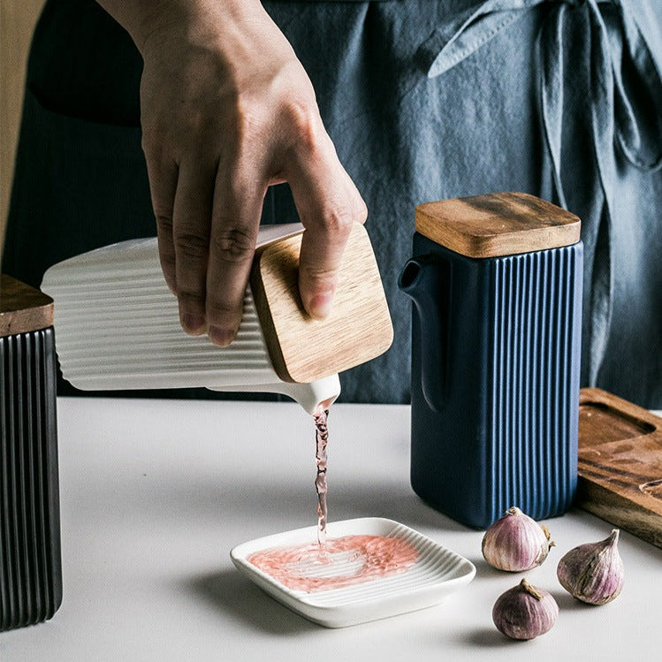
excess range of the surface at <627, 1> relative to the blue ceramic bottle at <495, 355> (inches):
7.5
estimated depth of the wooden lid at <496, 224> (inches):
31.5
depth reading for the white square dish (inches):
29.3
